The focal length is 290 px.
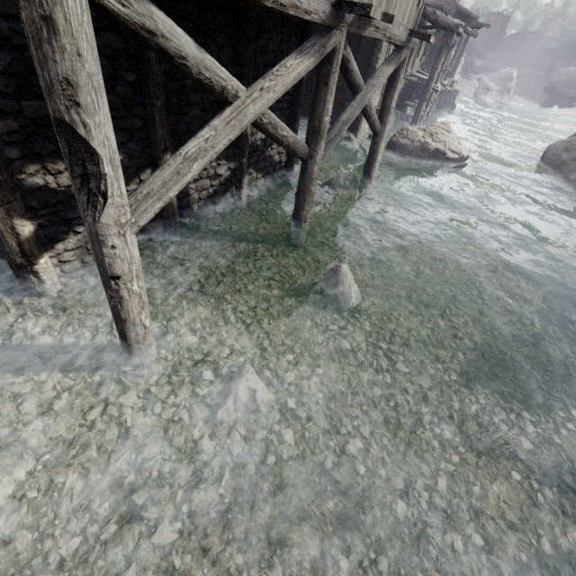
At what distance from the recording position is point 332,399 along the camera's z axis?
4.77 m

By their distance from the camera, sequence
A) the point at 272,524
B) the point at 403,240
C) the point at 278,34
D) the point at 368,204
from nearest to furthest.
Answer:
the point at 272,524 < the point at 278,34 < the point at 403,240 < the point at 368,204

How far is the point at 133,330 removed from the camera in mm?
3969

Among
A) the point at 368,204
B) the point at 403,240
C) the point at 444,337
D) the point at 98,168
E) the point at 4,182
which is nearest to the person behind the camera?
the point at 98,168

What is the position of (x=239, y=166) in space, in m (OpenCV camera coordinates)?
(-1.27, -3.20, 7.62)

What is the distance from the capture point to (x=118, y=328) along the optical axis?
3.96 meters

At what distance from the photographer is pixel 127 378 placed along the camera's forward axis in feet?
14.2

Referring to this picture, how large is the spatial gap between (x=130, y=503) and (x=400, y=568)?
10.6 feet

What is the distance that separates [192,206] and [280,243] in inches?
92.5

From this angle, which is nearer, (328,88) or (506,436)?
(506,436)

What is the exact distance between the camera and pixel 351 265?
7559 millimetres

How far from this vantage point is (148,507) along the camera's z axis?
3225mm

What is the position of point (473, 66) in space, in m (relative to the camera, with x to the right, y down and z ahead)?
(43.36, -51.76, 67.19)

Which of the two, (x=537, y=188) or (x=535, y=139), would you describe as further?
(x=535, y=139)

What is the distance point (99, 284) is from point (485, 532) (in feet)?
23.5

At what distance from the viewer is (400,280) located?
296 inches

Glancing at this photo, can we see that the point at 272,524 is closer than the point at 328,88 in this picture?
Yes

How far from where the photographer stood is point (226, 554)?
3.18 meters

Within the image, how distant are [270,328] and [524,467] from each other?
15.3 ft

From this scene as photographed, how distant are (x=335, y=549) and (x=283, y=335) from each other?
10.2 ft

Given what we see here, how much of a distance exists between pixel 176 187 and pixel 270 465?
3812 millimetres

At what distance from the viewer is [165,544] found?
315 centimetres

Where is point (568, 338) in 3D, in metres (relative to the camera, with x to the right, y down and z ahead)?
(6.76, 1.23, 6.94)
